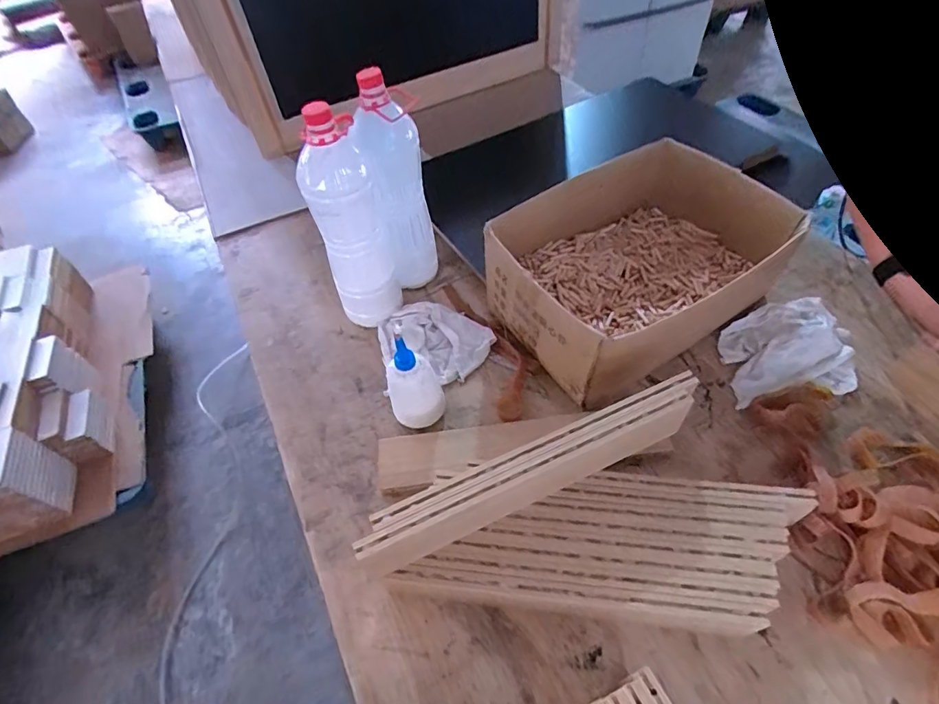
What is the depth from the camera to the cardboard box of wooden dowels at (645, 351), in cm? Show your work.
Edges: (545, 370), (787, 198)
Physical size across the view ≈ 40.7 cm
Size in the image = √((787 − 545)² + (370 − 198)²) = 297 px
Focal length ≈ 490 px
Depth = focal length × physical size / size in the image = 490 × 40.7 / 297 = 67.1 cm
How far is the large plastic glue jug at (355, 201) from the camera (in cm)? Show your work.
Edges: (307, 104), (385, 320)
Physical size across the view ≈ 30.0 cm
Size in the image = √((385 − 307)² + (320 − 104)²) = 230 px
Depth = focal length × physical size / size in the image = 490 × 30.0 / 230 = 63.9 cm
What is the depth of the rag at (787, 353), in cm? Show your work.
Edges: (720, 358), (850, 341)
Physical size across the view ≈ 17.4 cm
Size in the image = √((850 − 720)² + (358 − 341)²) = 131 px
Depth = focal length × physical size / size in the image = 490 × 17.4 / 131 = 65.1 cm
